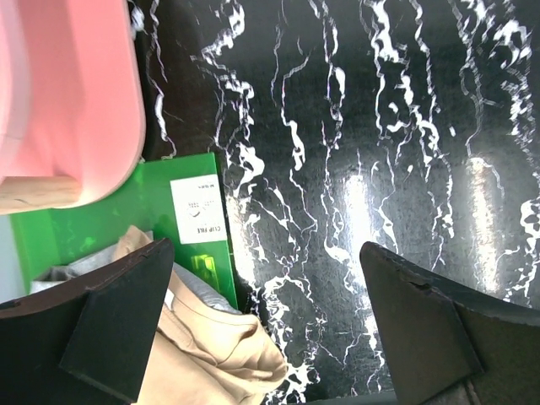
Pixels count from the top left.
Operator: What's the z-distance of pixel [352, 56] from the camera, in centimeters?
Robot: about 34.7 centimeters
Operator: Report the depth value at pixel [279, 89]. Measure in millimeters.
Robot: about 352 millimeters
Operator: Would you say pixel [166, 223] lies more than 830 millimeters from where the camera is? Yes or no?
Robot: no
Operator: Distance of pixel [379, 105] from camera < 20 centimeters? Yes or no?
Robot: no
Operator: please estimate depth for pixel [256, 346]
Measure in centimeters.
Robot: about 34.8 centimeters
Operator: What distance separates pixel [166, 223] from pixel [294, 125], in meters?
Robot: about 0.175 meters
